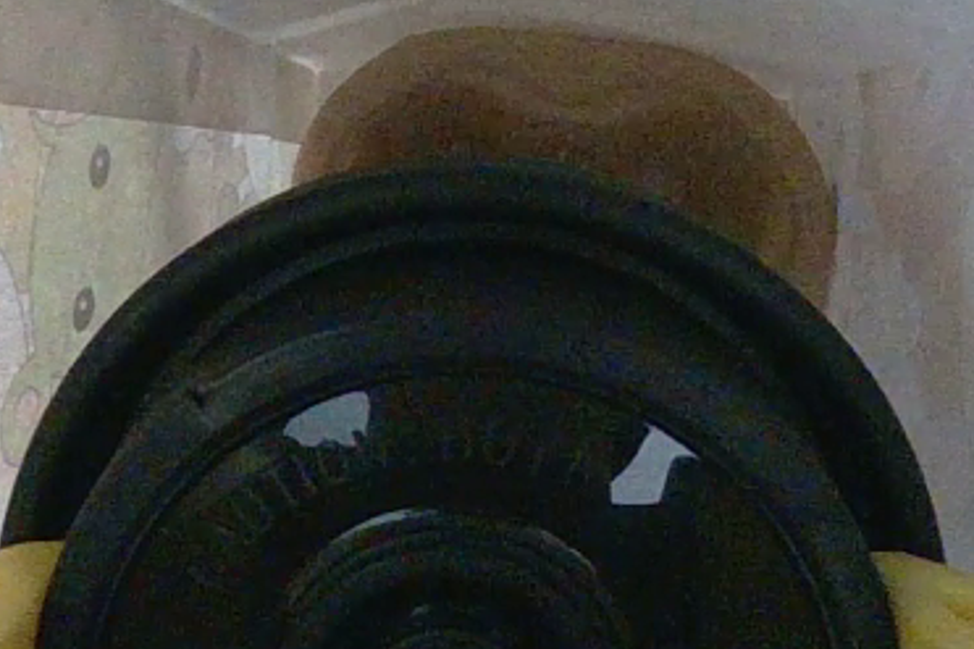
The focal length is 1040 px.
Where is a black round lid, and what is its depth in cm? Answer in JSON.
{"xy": [473, 500], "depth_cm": 7.4}
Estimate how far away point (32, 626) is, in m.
0.08
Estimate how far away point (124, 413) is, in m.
0.09
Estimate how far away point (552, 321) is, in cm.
7.5
